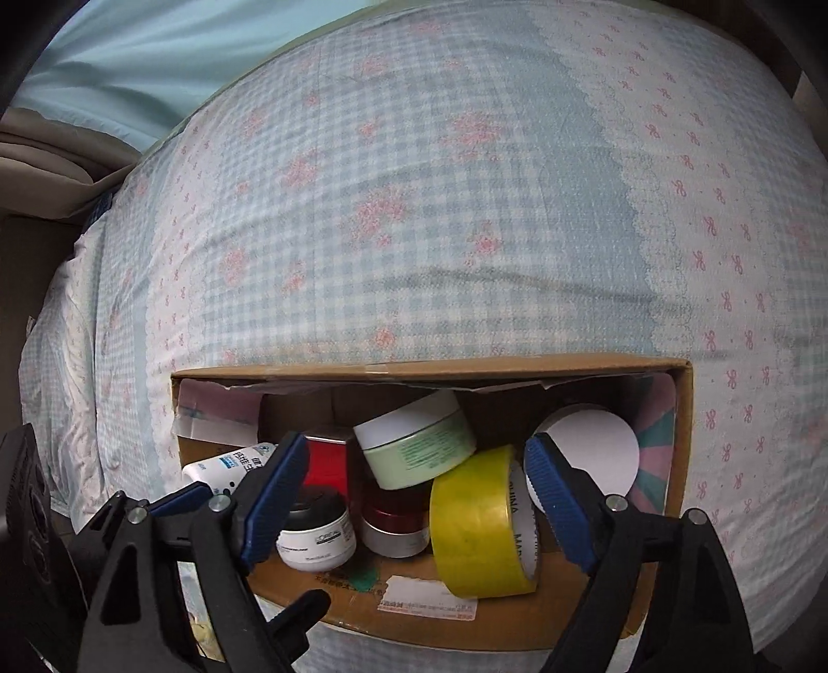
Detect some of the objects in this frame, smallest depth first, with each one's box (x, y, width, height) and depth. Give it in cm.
- yellow tape roll: [430, 446, 108, 152]; 13.1 cm
- white round lid: [538, 409, 101, 86]; 14.4 cm
- white jar with black lid: [276, 486, 81, 86]; 15.9 cm
- white plastic bottle: [182, 443, 94, 51]; 16.6 cm
- white round lid: [353, 389, 107, 61]; 17.4 cm
- jar with red lid: [360, 481, 71, 78]; 18.7 cm
- red box: [303, 426, 61, 89]; 20.6 cm
- cardboard box: [172, 353, 521, 298]; 25.2 cm

